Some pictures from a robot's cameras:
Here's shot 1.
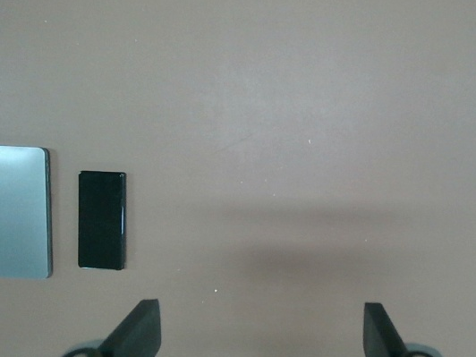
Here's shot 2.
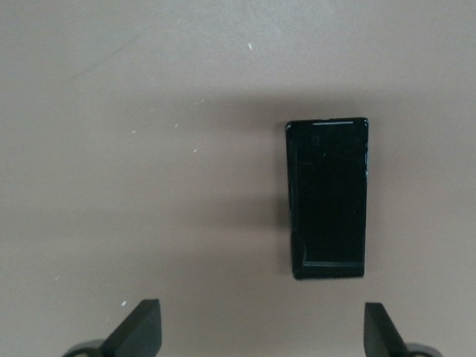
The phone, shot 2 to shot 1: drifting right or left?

Left

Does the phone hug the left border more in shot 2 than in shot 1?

No

